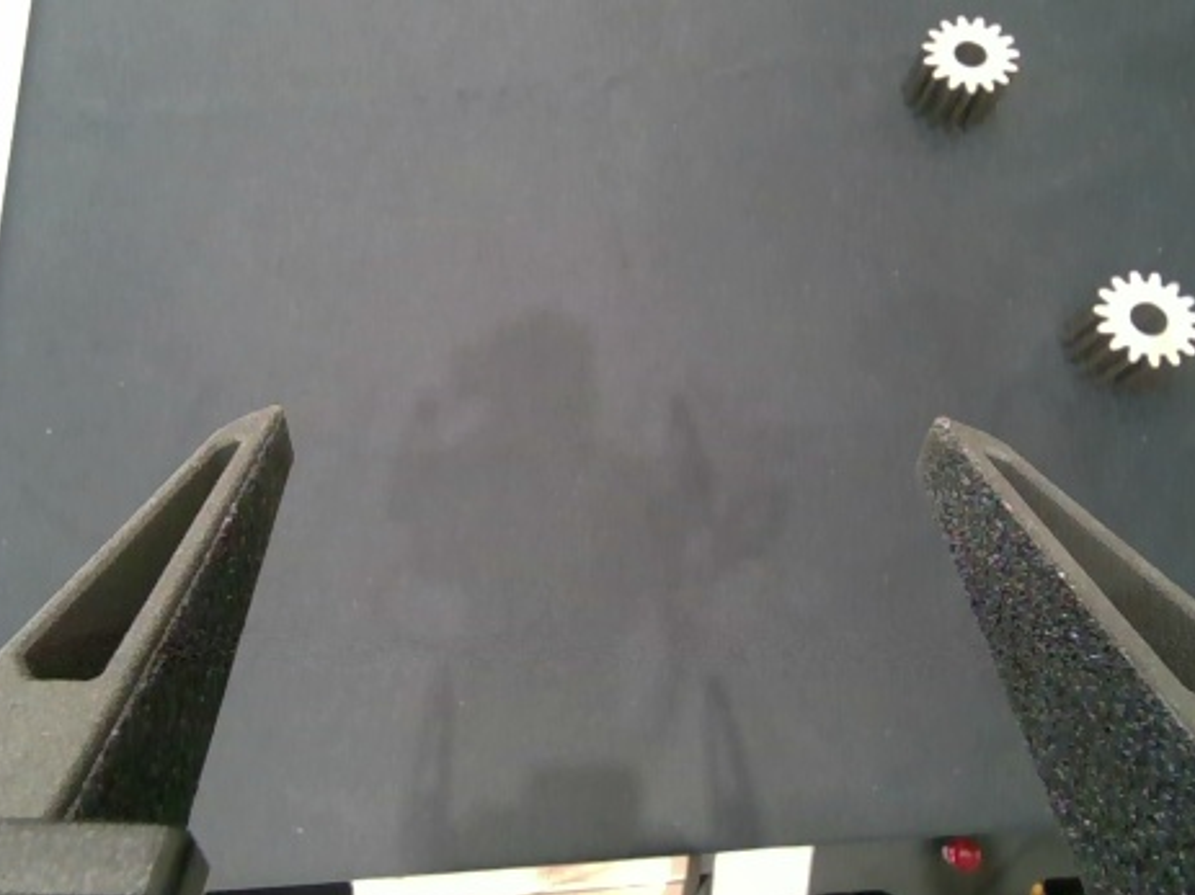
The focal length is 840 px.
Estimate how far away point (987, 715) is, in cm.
31.7
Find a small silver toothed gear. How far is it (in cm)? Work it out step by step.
Pixel: (964, 68)
Opposite edges: (922, 51), (1003, 91)
Apparent span = √((1003 − 922)² + (91 − 51)²) = 90 px
Physical span ≈ 4.1 cm
Distance from the camera = focal length × physical span ÷ apparent span = 840 × 4.1 ÷ 90 = 38.3 cm
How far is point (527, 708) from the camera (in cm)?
32.5
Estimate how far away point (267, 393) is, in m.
0.368
